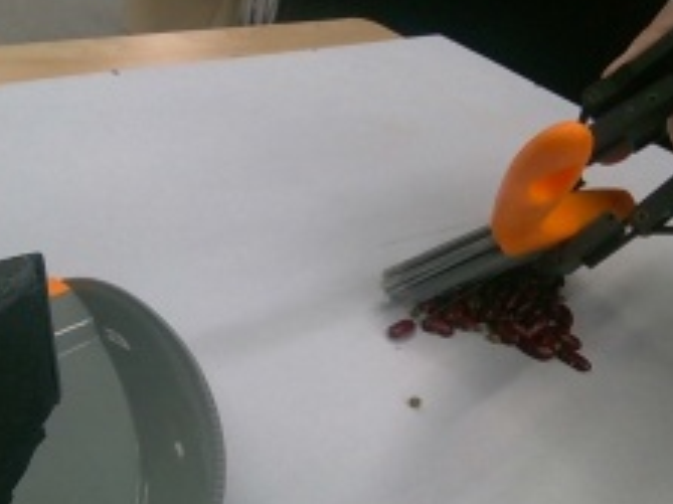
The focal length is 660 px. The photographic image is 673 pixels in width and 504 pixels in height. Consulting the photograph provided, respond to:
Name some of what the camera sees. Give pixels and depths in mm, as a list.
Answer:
- red beans [505,315]: 322 mm
- orange-handled brush [544,200]: 261 mm

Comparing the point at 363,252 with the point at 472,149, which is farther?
the point at 472,149

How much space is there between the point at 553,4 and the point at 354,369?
2.825 feet

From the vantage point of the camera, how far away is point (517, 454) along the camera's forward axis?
0.839ft

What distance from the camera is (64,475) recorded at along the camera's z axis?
0.20 metres

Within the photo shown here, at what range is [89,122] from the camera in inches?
14.92

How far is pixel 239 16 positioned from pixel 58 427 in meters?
1.80

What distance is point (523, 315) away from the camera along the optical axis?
32.7 cm

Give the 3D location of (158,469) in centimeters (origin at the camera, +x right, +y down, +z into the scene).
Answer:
(-5.5, 6.7, 19.8)

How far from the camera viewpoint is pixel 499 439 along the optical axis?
0.26m

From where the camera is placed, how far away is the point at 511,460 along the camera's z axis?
25.2 cm

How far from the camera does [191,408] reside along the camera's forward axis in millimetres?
201

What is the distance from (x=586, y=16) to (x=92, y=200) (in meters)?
0.82

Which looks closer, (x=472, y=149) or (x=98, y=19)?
(x=472, y=149)

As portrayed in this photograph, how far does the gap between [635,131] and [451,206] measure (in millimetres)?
138

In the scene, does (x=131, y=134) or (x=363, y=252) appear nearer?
(x=363, y=252)

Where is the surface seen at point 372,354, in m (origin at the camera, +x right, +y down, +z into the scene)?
(0.015, 0.044, 0.280)

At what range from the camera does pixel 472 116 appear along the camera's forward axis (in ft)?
1.81
